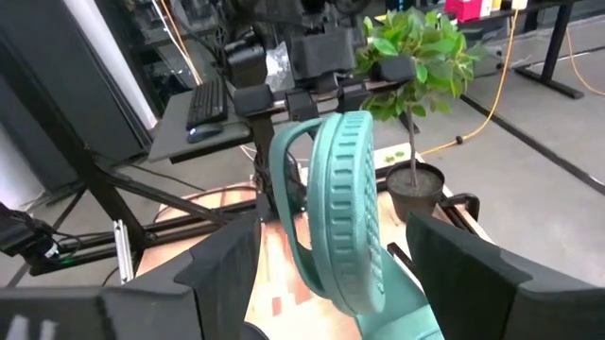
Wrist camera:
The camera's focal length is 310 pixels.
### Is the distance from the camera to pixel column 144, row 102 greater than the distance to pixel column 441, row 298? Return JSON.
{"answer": true}

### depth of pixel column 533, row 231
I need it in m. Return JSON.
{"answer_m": 1.68}

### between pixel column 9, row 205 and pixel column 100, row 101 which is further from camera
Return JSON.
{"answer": "pixel column 100, row 101"}

